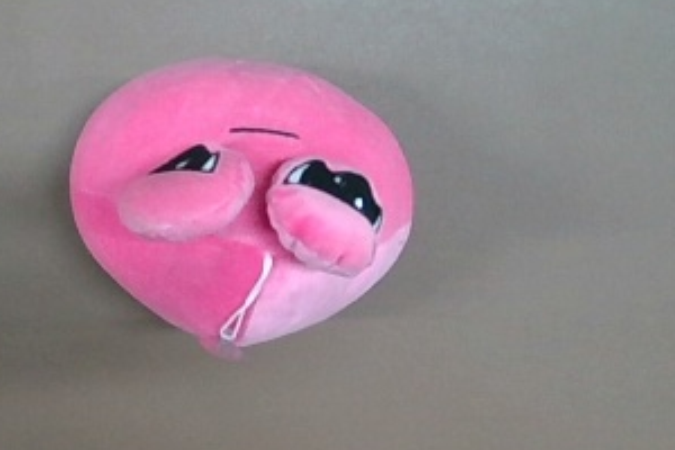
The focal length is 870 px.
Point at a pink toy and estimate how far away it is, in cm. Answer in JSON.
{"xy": [241, 194], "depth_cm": 37.2}
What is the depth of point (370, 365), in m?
0.584
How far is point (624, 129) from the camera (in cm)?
53.7
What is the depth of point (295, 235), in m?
0.373
